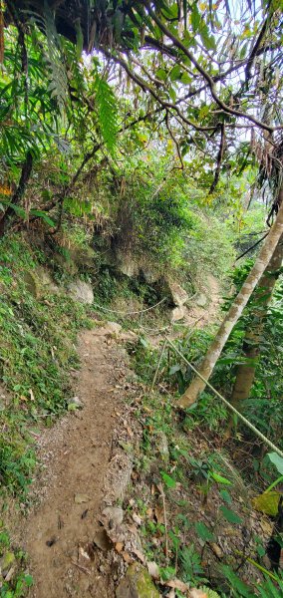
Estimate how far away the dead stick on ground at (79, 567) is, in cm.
189.9
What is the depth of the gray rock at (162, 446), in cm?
327.6
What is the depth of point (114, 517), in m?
2.264
